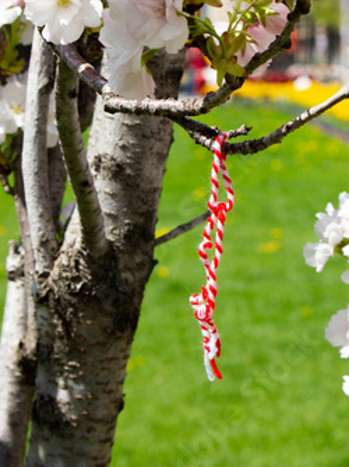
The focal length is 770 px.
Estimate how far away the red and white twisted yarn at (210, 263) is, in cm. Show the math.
Edge pixels: (224, 134), (207, 376)
Physical size ≈ 31.9 cm
Apparent size = √((224 − 207)² + (376 − 134)²) = 243 px
Distance = focal length × physical size ÷ apparent size = 770 × 31.9 ÷ 243 = 101.1 cm
